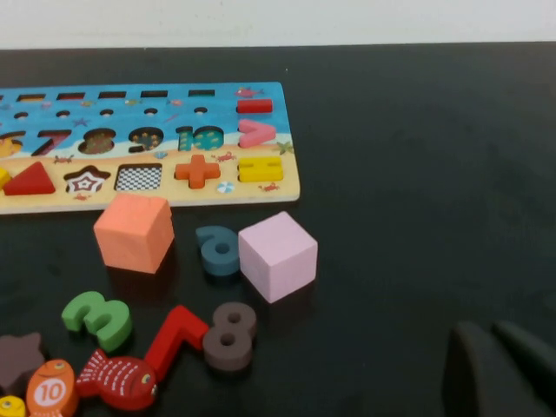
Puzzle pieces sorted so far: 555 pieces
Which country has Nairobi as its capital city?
Nairobi is the capital city of Kenya.
Looking from the camera, how much further away is pixel (x=365, y=37) than pixel (x=244, y=379)?
377 mm
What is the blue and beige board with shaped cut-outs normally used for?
It is a puzzle board that children use to practise fitting shapes and numbers into matching slots.
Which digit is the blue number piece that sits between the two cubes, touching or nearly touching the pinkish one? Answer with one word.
Nine
Guess how far the lilac cube seen at (x=276, y=254) is from the lens.
333 mm
how far between pixel (x=24, y=162) and the lilac cube seen at (x=276, y=254)
259 mm
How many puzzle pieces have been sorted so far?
555 pieces
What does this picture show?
It shows a dark tabletop with a colourful children's puzzle board, two cubes and several loose number and animal pieces, with part of a dark gripper at the lower right.
Less than 640 mm between the lens and pixel (x=62, y=369)?
yes
